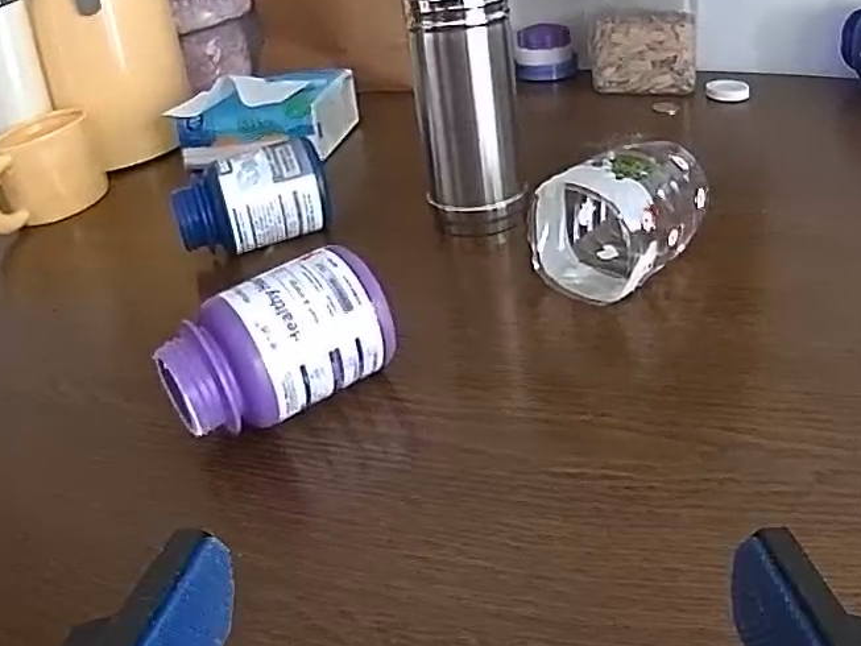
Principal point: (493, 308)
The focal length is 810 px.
Q1. Where in 3D space is the steel tumbler, relative to the camera? Use the camera axes x right, y up, z backward and give the answer in inches.
A1. [-0.5, 4.9, -18.4]

